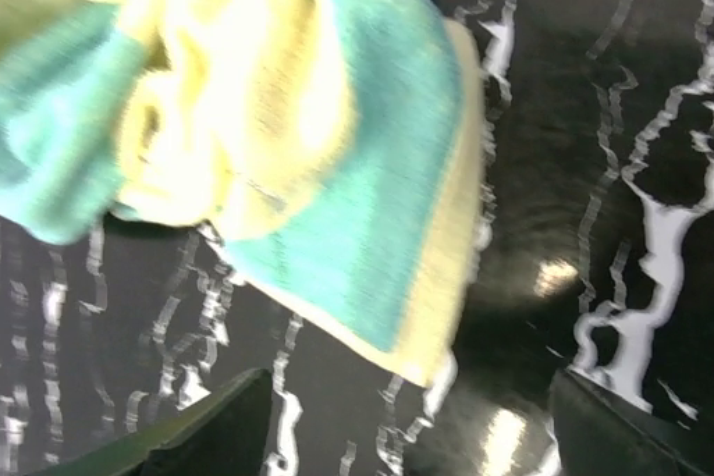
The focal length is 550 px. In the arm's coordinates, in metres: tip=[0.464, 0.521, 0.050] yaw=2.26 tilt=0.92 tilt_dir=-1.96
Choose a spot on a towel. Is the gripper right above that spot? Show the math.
Towel: at (306, 121)
Going straight down, the gripper lands at: (462, 364)
Error right in the image ≈ -0.033 m
Error up in the image ≈ 0.074 m
Image right, in the arm's axes = (cos(yaw), sin(yaw)) = (cos(2.26), sin(2.26)) = (-0.636, 0.772)
Image up, in the arm's axes = (-sin(yaw), cos(yaw)) = (-0.772, -0.636)
Move = error right · image right + error up · image up = -0.033 · (-0.636, 0.772) + 0.074 · (-0.772, -0.636) = (-0.036, -0.073) m
Target = tip + move = (0.464, 0.521) + (-0.036, -0.073) = (0.428, 0.448) m
Length of the move = √((-0.036)² + (-0.073)²) = 0.081 m
Lined up (within 0.02 m)? 0.081 ≥ 0.02, so no
